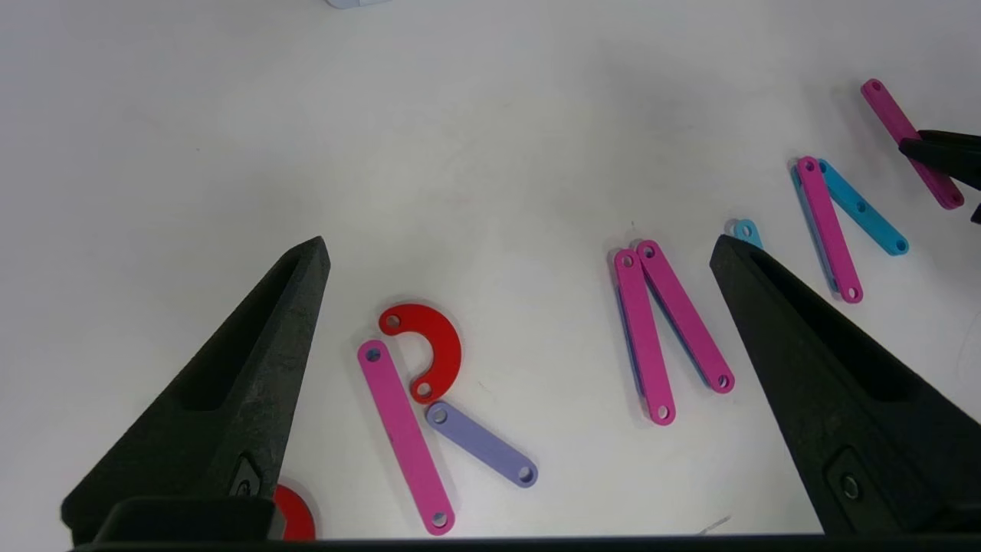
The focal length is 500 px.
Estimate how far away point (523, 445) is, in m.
0.34
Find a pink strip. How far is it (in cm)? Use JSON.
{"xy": [420, 474], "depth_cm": 31.6}
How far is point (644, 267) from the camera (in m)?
0.37
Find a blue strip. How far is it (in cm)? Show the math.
Location: (849, 200)
Edges: (824, 174), (905, 254)
Span in pixels = sqrt((905 - 824)^2 + (254 - 174)^2) = 114 px
Actual span: about 10.4 cm
Distance = focal length * actual span / span in pixels = 500 * 10.4 / 114 = 45.6 cm
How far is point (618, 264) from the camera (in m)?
0.37
